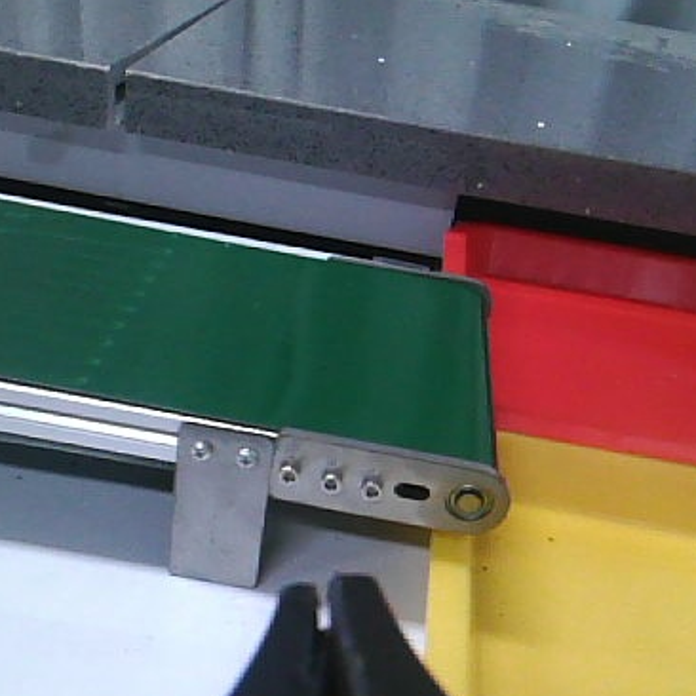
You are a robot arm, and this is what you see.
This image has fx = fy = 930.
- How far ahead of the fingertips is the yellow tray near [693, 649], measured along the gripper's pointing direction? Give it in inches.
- 7.9 inches
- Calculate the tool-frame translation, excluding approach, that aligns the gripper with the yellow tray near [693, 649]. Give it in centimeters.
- Right: 13.5 centimeters / down: 14.1 centimeters
